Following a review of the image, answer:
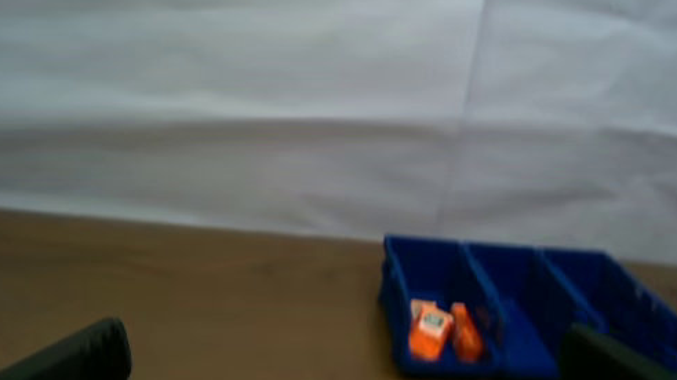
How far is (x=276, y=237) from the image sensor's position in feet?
2.203

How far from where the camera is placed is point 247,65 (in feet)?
1.910

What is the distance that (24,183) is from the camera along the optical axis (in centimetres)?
63.8

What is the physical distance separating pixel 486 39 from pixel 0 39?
62.9cm

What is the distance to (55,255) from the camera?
55.8cm

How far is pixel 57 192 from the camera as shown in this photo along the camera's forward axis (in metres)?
0.644

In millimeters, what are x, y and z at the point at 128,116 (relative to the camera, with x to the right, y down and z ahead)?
(-286, -101, 604)

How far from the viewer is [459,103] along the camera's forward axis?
1.995 feet

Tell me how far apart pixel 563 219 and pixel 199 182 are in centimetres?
55.4

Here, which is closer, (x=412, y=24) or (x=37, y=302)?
(x=37, y=302)

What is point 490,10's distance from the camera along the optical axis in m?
0.570

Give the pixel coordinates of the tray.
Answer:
(593,298)

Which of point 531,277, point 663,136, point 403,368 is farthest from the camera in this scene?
point 663,136

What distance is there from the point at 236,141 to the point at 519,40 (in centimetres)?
40.2

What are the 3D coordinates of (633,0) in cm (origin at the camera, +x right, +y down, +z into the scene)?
(38.4, -24.6, 57.6)

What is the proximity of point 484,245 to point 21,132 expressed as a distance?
2.104ft

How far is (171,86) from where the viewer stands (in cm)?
59.1

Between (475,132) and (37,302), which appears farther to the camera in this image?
(475,132)
